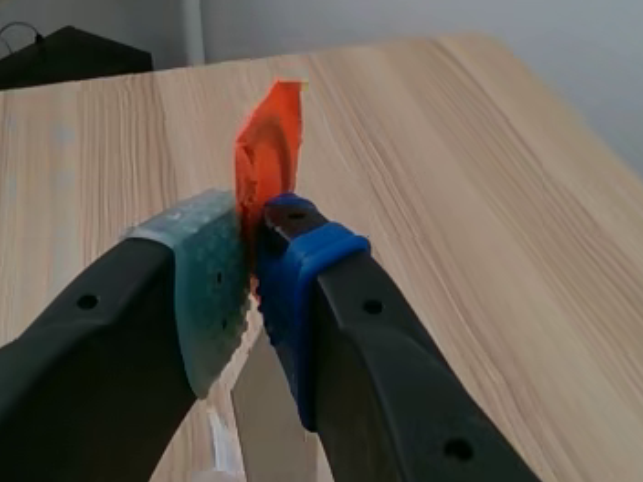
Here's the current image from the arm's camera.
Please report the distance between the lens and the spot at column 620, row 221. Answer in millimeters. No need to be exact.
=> 584 mm.
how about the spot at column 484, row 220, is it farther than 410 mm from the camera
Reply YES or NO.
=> YES.
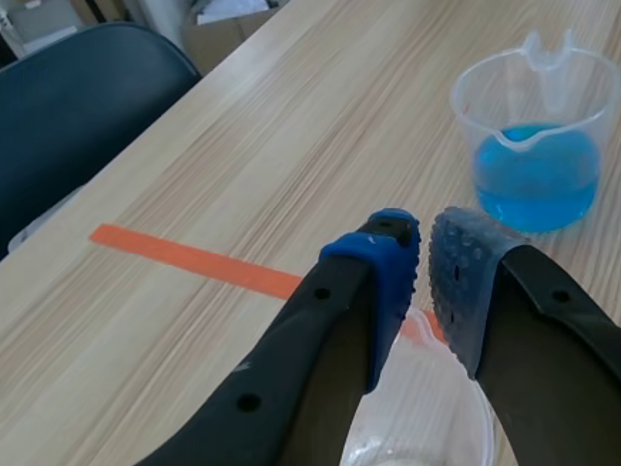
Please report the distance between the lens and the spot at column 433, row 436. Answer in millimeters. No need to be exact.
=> 269 mm.
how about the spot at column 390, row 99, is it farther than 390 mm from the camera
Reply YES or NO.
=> YES.
